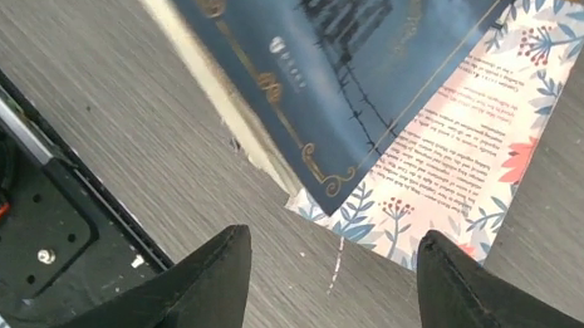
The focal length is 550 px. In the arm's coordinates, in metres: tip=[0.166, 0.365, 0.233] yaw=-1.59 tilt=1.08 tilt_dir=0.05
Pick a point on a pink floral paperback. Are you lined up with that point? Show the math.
Pink floral paperback: at (442, 182)
Spot straight below the gripper: (374, 267)
Offset right in the picture ≈ 0.045 m
Offset up in the picture ≈ 0.051 m
Picture right, in the arm's axes = (cos(yaw), sin(yaw)) = (cos(-1.59), sin(-1.59)) = (-0.019, -1.000)
Picture up, in the arm's axes = (-sin(yaw), cos(yaw)) = (1.000, -0.019)
Move = offset right × picture right + offset up × picture up = 0.045 × (-0.019, -1.000) + 0.051 × (1.000, -0.019) = (0.050, -0.046) m
New position = tip + move = (0.166, 0.365) + (0.050, -0.046) = (0.216, 0.319) m
Length of the move = √(0.050² + (-0.046)²) = 0.068 m
Lined up (within 0.02 m)? 0.068 ≥ 0.02, so no
